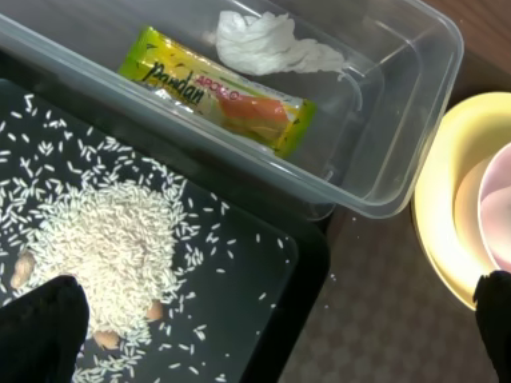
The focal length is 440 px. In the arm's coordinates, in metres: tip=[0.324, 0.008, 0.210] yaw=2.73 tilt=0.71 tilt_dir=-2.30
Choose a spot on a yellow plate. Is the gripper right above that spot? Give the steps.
Yellow plate: at (492, 118)
Spot straight below the gripper: (195, 255)
Gap right in the image ≈ 0.242 m
Gap up in the image ≈ 0.114 m
Image right, in the arm's axes = (cos(yaw), sin(yaw)) = (cos(2.73), sin(2.73)) = (-0.916, 0.400)
Image up, in the arm's axes = (-sin(yaw), cos(yaw)) = (-0.400, -0.916)
Move = gap right · image right + gap up · image up = 0.242 · (-0.916, 0.400) + 0.114 · (-0.400, -0.916) = (-0.267, -0.008) m
New position = tip + move = (0.324, 0.008) + (-0.267, -0.008) = (0.057, 0.000) m
Length of the move = √((-0.267)² + (-0.008)²) = 0.267 m
Lined up (within 0.02 m)? 0.267 ≥ 0.02, so no
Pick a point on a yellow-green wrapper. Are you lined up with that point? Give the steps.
Yellow-green wrapper: at (252, 110)
Spot straight below the gripper: (195, 255)
Gap right in the image ≈ 0.034 m
Gap up in the image ≈ 0.102 m
Image right, in the arm's axes = (cos(yaw), sin(yaw)) = (cos(2.73), sin(2.73)) = (-0.916, 0.400)
Image up, in the arm's axes = (-sin(yaw), cos(yaw)) = (-0.400, -0.916)
Move = gap right · image right + gap up · image up = 0.034 · (-0.916, 0.400) + 0.102 · (-0.400, -0.916) = (-0.072, -0.080) m
New position = tip + move = (0.324, 0.008) + (-0.072, -0.080) = (0.252, -0.072) m
Length of the move = √((-0.072)² + (-0.080)²) = 0.108 m
Lined up (within 0.02 m)? 0.108 ≥ 0.02, so no
